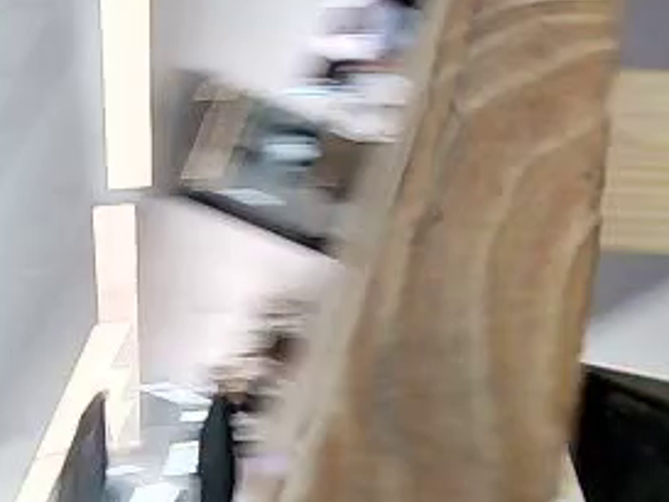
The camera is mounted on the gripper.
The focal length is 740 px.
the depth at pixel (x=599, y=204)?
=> about 10.1 cm
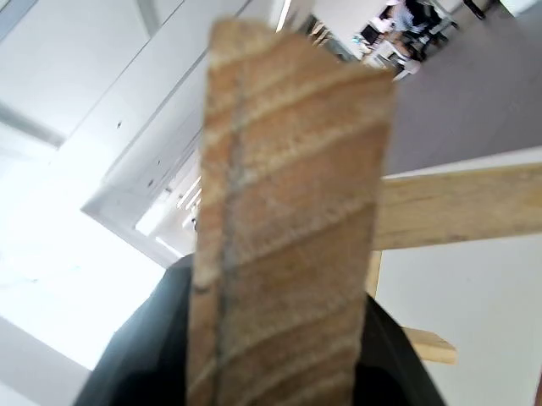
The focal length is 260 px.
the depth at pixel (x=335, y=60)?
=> about 5.8 cm
